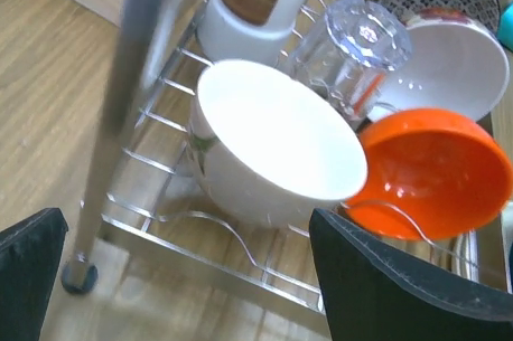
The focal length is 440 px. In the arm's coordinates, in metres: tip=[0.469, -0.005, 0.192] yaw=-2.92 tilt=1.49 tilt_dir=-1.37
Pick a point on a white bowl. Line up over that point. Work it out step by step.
White bowl: pixel (274, 154)
Spot straight below the gripper: (131, 340)
Offset right in the picture ≈ 0.062 m
Offset up in the picture ≈ 0.079 m
Picture right, in the arm's axes = (cos(yaw), sin(yaw)) = (cos(-2.92), sin(-2.92)) = (-0.976, -0.220)
Picture up, in the arm's axes = (-sin(yaw), cos(yaw)) = (0.220, -0.976)
Move = offset right * picture right + offset up * picture up = 0.062 * (-0.976, -0.220) + 0.079 * (0.220, -0.976) = (-0.043, -0.091) m
New position = tip + move = (0.469, -0.005) + (-0.043, -0.091) = (0.426, -0.096) m
Length of the move = sqrt((-0.043)^2 + (-0.091)^2) = 0.101 m
Lined up before the move (within 0.02 m)? 0.101 >= 0.02, so no
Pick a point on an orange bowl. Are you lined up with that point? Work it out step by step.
Orange bowl: pixel (439, 168)
Spot straight below the gripper: (131, 340)
Offset right in the picture ≈ 0.201 m
Offset up in the picture ≈ 0.109 m
Picture right, in the arm's axes = (cos(yaw), sin(yaw)) = (cos(-2.92), sin(-2.92)) = (-0.976, -0.220)
Picture up, in the arm's axes = (-sin(yaw), cos(yaw)) = (0.220, -0.976)
Move = offset right * picture right + offset up * picture up = 0.201 * (-0.976, -0.220) + 0.109 * (0.220, -0.976) = (-0.172, -0.151) m
New position = tip + move = (0.469, -0.005) + (-0.172, -0.151) = (0.297, -0.156) m
Length of the move = sqrt((-0.172)^2 + (-0.151)^2) = 0.229 m
Lined up (within 0.02 m)? 0.229 >= 0.02, so no
